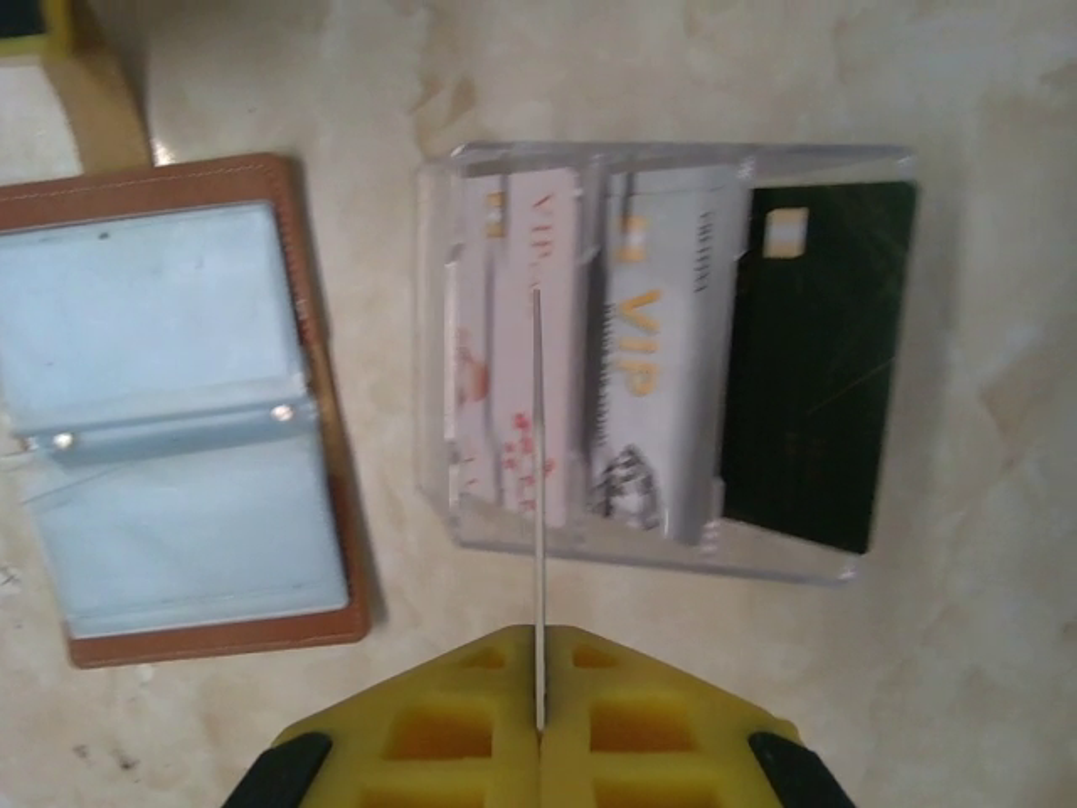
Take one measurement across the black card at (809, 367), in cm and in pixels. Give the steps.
True size ≈ 8.4 cm
Endpoints: (786, 534), (835, 184)
Size in the image = √((835 − 786)² + (534 − 184)²) = 353 px
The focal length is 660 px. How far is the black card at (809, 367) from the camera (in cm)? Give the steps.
Distance = focal length × true size / size in the image = 660 × 8.4 / 353 = 15.7 cm
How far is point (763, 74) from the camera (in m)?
0.194
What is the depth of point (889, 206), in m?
0.141
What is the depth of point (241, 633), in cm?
22.0
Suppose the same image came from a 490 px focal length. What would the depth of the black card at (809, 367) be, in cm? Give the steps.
Distance = focal length × true size / size in the image = 490 × 8.4 / 353 = 11.7 cm
